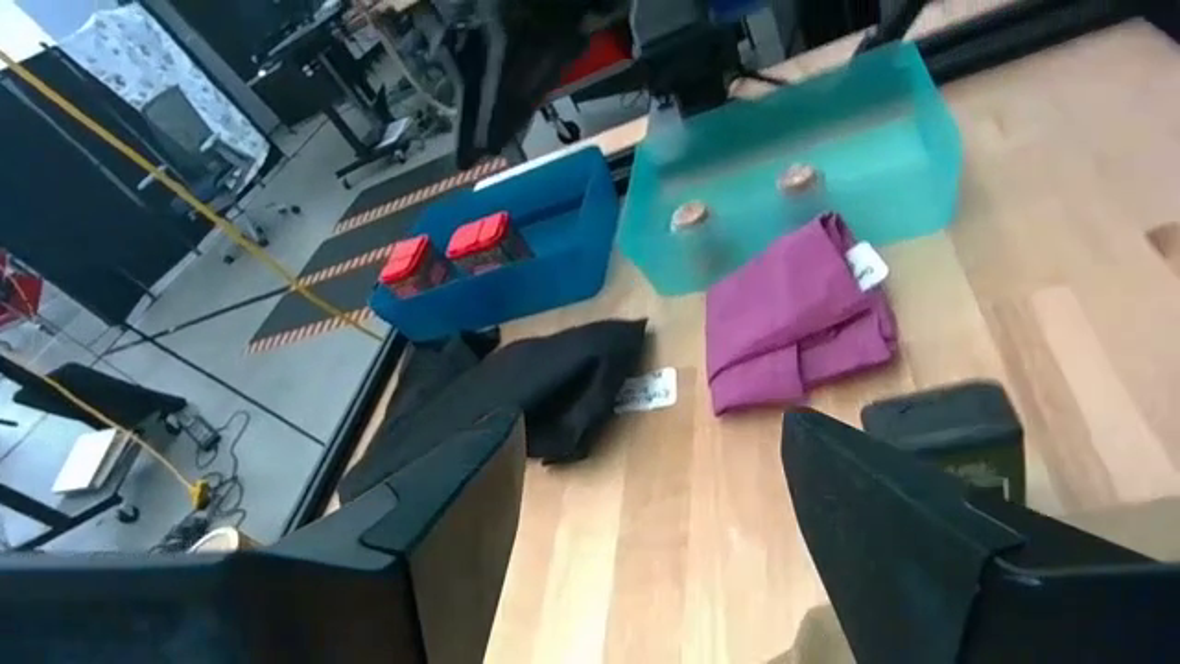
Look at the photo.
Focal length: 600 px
Quick question, how long is the red-lidded spice box seen at (489, 246)? Answer: approx. 0.074m
Teleop here, how wide is the red-lidded spice box seen at (489, 246) so I can set the jaws? Answer: approx. 0.052m
What's the camera's distance to the blue tray seen at (559, 200)? Answer: approx. 0.693m
